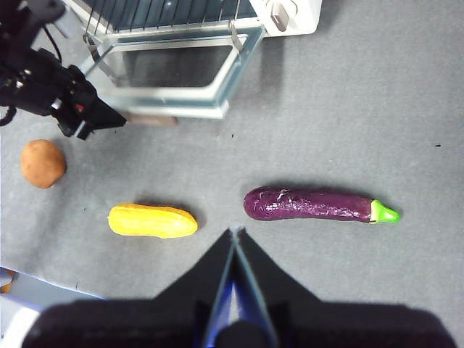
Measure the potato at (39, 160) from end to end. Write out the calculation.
Physical span: about 7.6 cm
Edge pixels: (25, 146), (57, 178)
Span in pixels = sqrt((57 - 25)^2 + (178 - 146)^2) = 45 px
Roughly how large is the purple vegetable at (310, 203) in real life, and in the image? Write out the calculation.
Physical span: about 15.3 cm
Edge pixels: (244, 202), (383, 206)
Span in pixels = sqrt((383 - 244)^2 + (206 - 202)^2) = 139 px
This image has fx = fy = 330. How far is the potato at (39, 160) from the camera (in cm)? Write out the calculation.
Depth = focal length * physical span / span in pixels = 330 * 7.6 / 45 = 55.7 cm
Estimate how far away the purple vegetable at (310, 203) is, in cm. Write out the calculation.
Depth = focal length * physical span / span in pixels = 330 * 15.3 / 139 = 36.3 cm
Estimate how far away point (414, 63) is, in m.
0.388
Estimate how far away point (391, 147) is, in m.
0.377
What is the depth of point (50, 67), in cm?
35.1
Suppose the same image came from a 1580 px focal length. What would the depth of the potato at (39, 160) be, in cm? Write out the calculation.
Depth = focal length * physical span / span in pixels = 1580 * 7.6 / 45 = 266.8 cm
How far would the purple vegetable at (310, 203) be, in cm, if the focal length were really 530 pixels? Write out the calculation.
Depth = focal length * physical span / span in pixels = 530 * 15.3 / 139 = 58.3 cm
